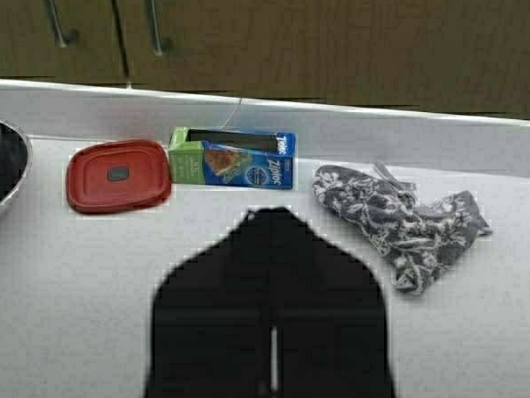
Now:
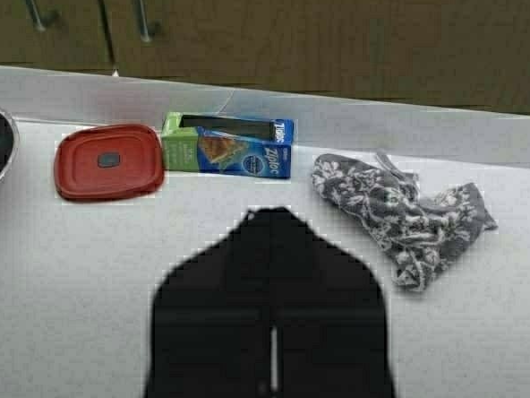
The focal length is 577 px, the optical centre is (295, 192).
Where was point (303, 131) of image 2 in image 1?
[303, 145]
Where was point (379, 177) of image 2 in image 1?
[377, 186]
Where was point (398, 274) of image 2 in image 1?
[397, 278]
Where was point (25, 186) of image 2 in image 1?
[38, 199]
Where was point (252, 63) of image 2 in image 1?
[256, 74]
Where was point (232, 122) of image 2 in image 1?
[236, 136]
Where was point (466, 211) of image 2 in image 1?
[462, 217]
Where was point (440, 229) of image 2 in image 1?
[437, 235]
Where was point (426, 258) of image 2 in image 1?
[424, 262]
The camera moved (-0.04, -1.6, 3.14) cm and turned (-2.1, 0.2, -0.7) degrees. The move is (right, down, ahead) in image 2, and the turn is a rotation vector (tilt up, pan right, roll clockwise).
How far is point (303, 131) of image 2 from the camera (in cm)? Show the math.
Same point in image 1: (303, 145)
Lens distortion: small
Corrected for the turn = (303, 145) rotated by (2.1, -0.2, 0.7) degrees = (302, 124)
Shift in y = 124 - 131 = -7 px, too small to triangulate
Depth by eye: about 85.8 cm
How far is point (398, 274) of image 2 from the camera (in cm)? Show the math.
Same point in image 1: (397, 278)
Lens distortion: small
Corrected for the turn = (397, 278) rotated by (2.1, -0.2, 0.7) degrees = (394, 258)
Shift in y = 258 - 274 = -16 px
Pixels from centre = 258 - 192 = 66 px
Depth = (focal length * move down - pixels from centre * move ahead) / shift = (577 * (-1.6) - 66 * 3.14) / (-16) = (-923.2 - 207.24) / (-16) = -1130.44 / (-16) = 70.7 cm
